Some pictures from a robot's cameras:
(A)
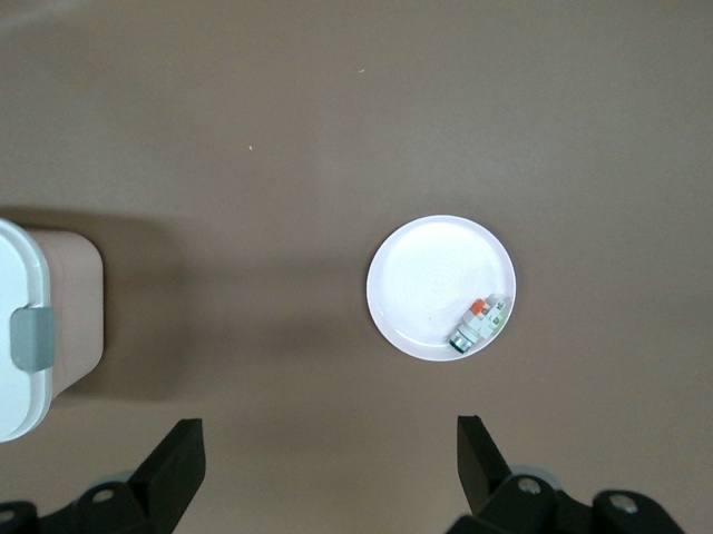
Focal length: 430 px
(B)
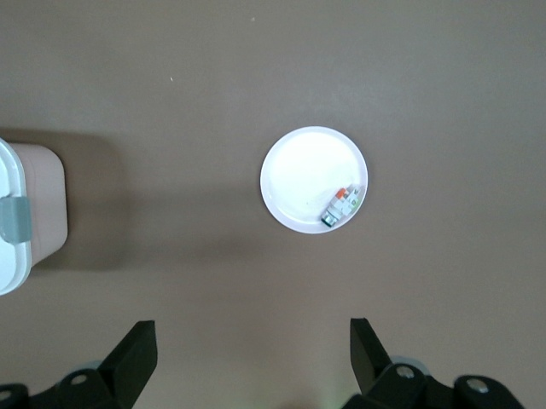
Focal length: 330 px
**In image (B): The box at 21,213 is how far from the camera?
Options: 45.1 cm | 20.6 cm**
45.1 cm

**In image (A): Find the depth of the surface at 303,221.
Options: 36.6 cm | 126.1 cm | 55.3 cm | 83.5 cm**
55.3 cm

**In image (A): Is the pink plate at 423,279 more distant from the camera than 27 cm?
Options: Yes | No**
Yes

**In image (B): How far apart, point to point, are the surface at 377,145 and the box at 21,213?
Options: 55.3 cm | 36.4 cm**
55.3 cm

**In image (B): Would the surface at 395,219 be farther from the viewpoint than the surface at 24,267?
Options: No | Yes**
Yes

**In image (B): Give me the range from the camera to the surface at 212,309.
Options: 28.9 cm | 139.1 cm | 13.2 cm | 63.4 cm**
63.4 cm

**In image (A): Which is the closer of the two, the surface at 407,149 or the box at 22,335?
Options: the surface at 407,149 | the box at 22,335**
the box at 22,335

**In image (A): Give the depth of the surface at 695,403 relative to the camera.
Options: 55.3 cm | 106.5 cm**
55.3 cm

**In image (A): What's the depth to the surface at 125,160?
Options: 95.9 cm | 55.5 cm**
55.5 cm

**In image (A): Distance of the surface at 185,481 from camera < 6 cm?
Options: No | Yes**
No

